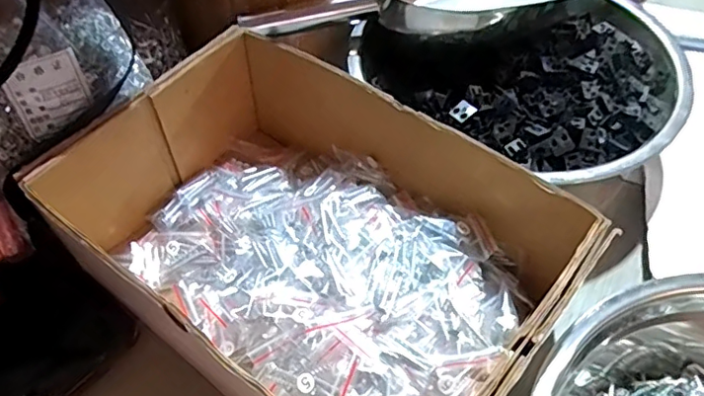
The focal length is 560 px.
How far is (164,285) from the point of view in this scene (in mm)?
381

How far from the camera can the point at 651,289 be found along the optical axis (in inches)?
12.67

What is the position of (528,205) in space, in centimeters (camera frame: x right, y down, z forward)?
(10.6, 0.6, 34.6)

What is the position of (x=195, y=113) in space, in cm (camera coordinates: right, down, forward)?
(-11.6, -6.1, 40.8)

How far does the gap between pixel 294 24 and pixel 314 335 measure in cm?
25.6

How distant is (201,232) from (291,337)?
125 mm

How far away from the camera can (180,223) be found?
16.03 inches

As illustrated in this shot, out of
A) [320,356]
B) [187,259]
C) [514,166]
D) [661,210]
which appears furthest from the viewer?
[661,210]

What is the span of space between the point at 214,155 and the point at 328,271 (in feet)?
0.56

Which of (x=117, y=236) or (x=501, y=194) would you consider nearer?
(x=501, y=194)

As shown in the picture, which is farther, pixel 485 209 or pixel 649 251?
pixel 649 251

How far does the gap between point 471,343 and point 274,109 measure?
259 mm

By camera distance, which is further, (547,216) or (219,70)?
(219,70)

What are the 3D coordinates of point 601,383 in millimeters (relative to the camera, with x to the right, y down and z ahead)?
(152, 115, 345)

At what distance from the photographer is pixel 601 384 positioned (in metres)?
0.34

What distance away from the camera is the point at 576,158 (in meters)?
0.39

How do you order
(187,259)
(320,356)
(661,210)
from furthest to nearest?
1. (661,210)
2. (187,259)
3. (320,356)

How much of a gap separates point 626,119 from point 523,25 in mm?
101

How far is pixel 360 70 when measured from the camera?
0.44 m

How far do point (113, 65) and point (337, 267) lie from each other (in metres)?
0.20

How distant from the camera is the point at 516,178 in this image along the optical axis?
1.120 ft

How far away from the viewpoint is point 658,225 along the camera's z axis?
1.394 ft

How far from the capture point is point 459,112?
16.00 inches
